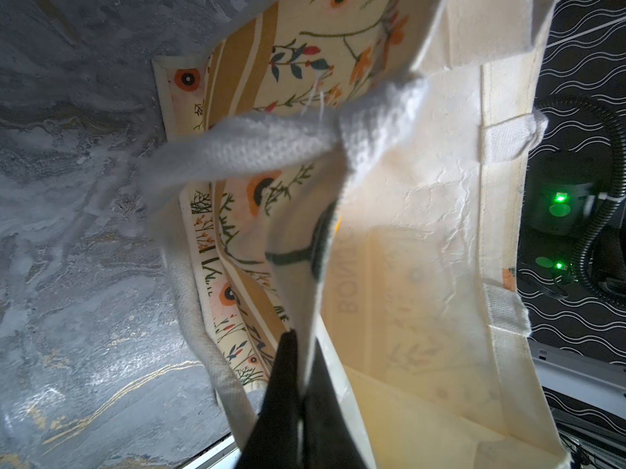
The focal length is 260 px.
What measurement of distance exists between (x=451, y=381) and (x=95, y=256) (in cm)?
33.9

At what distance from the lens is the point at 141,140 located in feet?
0.857

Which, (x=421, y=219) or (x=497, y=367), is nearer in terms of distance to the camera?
(x=497, y=367)

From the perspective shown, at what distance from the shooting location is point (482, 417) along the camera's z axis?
217mm

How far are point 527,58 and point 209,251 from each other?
0.300m

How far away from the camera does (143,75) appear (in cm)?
26.5

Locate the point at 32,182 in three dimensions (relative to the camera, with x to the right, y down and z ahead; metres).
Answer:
(-0.234, -0.041, 0.212)

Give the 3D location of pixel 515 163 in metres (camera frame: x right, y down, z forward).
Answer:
(0.170, -0.056, 0.221)

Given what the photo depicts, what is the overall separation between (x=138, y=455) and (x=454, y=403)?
290 mm

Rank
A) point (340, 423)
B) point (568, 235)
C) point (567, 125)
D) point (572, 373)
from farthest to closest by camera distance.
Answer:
1. point (567, 125)
2. point (572, 373)
3. point (568, 235)
4. point (340, 423)

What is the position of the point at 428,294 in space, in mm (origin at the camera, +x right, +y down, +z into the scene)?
(121, 58, 279)

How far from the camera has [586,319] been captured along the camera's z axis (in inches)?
23.59

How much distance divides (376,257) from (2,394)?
335mm

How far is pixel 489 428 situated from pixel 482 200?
174mm

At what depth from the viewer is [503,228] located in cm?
24.7

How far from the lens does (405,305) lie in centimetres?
28.9

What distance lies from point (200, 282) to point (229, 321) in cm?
5.5

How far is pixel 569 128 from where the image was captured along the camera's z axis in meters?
0.596

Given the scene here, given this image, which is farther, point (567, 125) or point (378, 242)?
point (567, 125)

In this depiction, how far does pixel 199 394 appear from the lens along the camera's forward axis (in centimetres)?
28.4

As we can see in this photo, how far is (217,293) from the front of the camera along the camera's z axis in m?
0.292

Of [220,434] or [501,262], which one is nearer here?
[501,262]

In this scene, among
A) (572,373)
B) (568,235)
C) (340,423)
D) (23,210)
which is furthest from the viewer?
(572,373)
